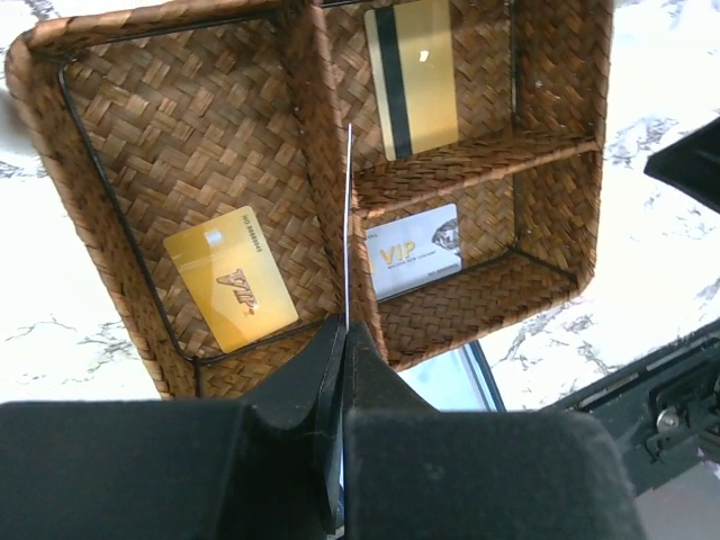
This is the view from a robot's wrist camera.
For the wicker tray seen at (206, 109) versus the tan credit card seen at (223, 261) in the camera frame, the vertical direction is up.
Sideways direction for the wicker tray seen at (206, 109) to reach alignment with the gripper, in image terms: right.
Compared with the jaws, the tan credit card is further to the left in the image.
